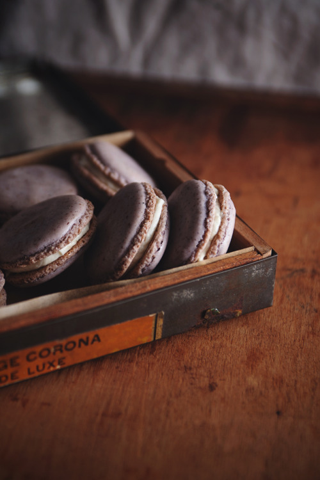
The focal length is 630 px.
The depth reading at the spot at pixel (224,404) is 242 millimetres.
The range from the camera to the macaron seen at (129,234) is 255 millimetres.
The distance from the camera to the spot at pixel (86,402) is 241 millimetres.
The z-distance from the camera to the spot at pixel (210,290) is 251 millimetres.
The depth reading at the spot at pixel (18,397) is 241 millimetres.
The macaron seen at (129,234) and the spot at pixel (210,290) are 40 millimetres apart.
